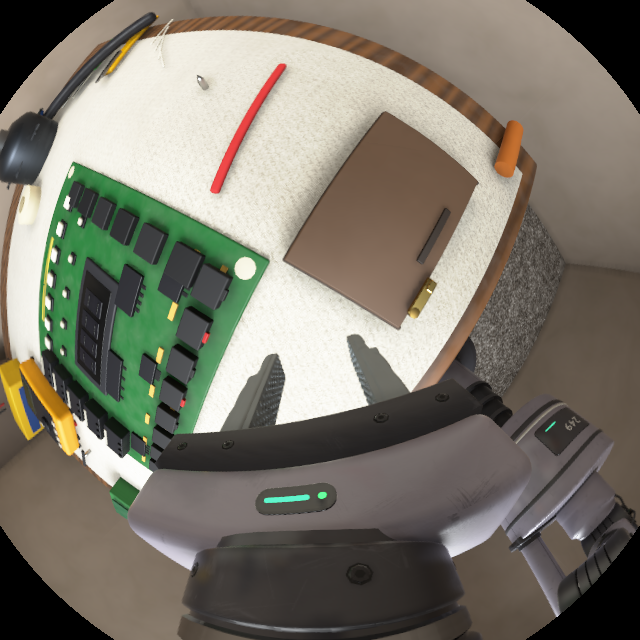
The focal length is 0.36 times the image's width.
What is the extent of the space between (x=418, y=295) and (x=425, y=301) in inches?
0.56

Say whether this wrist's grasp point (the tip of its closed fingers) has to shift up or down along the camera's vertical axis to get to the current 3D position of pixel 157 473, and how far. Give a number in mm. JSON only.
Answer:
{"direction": "down", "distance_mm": 20}

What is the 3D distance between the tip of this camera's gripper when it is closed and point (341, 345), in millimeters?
201

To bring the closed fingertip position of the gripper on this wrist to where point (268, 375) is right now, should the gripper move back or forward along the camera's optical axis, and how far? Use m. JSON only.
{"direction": "back", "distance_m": 0.042}

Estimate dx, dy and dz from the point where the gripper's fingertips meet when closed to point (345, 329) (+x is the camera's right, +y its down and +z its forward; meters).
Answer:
(0.046, -0.015, 0.190)

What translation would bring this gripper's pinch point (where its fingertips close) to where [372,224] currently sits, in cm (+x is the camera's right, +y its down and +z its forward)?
(7.5, -16.0, 10.4)

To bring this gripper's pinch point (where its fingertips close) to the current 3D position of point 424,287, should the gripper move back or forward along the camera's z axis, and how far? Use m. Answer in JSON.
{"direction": "forward", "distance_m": 0.114}

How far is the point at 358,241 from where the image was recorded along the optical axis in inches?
11.51

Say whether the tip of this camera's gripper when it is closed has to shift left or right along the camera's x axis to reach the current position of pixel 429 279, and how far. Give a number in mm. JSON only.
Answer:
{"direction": "right", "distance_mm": 158}

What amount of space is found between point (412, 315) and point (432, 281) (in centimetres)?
5.6

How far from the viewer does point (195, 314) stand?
332mm

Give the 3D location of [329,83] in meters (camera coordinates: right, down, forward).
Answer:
(0.018, -0.445, 0.266)

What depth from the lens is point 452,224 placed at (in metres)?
0.288

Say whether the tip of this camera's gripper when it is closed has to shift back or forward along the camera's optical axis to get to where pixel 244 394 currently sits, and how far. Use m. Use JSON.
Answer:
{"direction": "back", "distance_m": 0.063}

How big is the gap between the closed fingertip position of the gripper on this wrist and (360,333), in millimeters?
205

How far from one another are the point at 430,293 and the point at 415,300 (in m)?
0.026

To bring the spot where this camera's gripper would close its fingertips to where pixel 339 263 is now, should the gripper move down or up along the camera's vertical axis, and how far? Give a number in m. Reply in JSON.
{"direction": "up", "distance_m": 0.106}

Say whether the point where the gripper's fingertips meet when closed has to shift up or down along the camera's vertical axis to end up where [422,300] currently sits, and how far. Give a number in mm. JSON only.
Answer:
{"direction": "up", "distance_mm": 58}

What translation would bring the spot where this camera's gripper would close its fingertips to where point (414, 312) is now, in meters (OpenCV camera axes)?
(0.136, -0.041, 0.119)

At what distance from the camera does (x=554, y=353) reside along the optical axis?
98.6 centimetres
